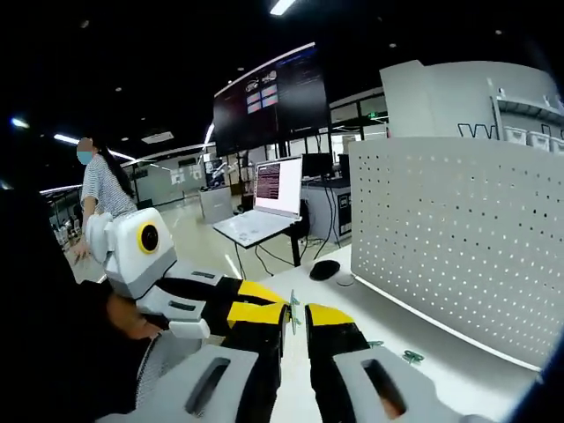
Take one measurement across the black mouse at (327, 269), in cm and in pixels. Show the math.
Real span ≈ 9.4 cm
Opposite edges: (310, 272), (340, 268)
Span in pixels = √((340 − 310)² + (272 − 268)²) = 30 px
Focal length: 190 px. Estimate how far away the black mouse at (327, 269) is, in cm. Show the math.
Distance from the camera = focal length × real span ÷ span in pixels = 190 × 9.4 ÷ 30 = 59.5 cm
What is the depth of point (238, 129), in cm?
72.9
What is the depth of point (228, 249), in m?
2.639
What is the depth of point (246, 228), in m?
0.711
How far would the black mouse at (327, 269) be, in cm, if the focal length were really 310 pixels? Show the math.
Distance from the camera = focal length × real span ÷ span in pixels = 310 × 9.4 ÷ 30 = 97.1 cm
